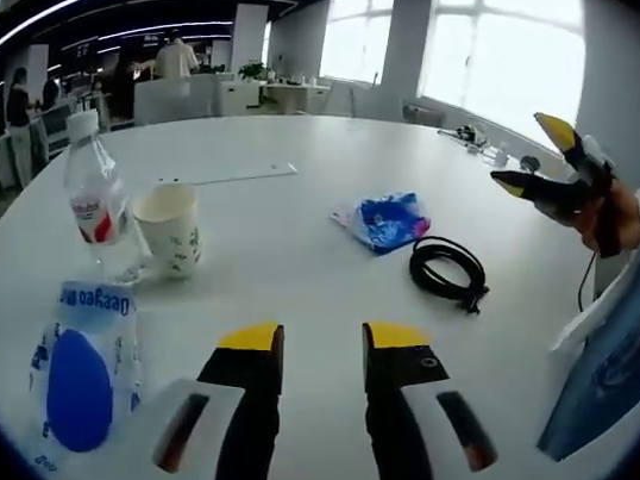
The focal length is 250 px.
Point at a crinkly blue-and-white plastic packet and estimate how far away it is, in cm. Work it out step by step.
Location: (384, 223)
Edge pixels: (374, 199), (392, 250)
Span in pixels = √((392 − 374)² + (250 − 199)²) = 54 px
Physical span ≈ 7.5 cm
Depth = focal length × physical span ÷ span in pixels = 250 × 7.5 ÷ 54 = 34.7 cm
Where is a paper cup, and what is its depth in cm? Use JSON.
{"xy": [165, 211], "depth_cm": 19.3}
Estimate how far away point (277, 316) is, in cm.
21.4
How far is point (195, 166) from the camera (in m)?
0.47
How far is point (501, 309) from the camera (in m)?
0.24
